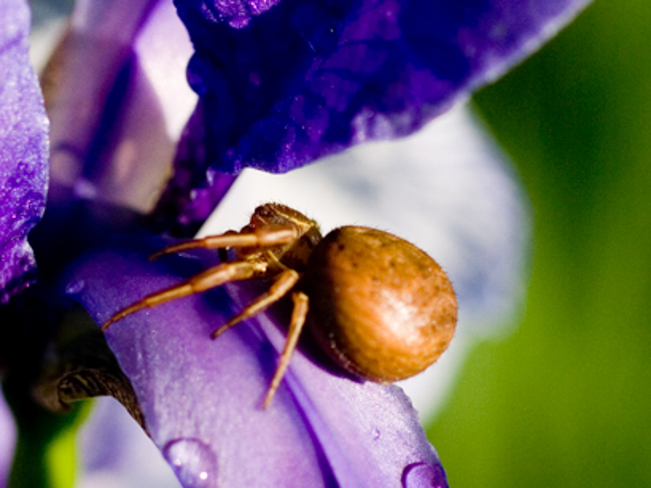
The surface at (x=344, y=16) is how far from the spider at (x=330, y=293)?
13 millimetres
I want to know how far the spider at (x=330, y=293) is from the camera.
Options: 87 millimetres | 140 millimetres
87 millimetres
From the camera, how far is the surface at (x=408, y=305)?
Options: 86 millimetres | 51 millimetres
86 millimetres
depth from camera for the surface at (x=541, y=11)
Options: 52 millimetres | 84 millimetres
84 millimetres
For this image, determine the depth of the surface at (x=344, y=16).
Options: 194 millimetres | 90 millimetres
90 millimetres
Distance from the surface at (x=541, y=11) to the surface at (x=408, y=305)?
Options: 65 millimetres | 143 millimetres | 14 millimetres | 30 millimetres
14 millimetres
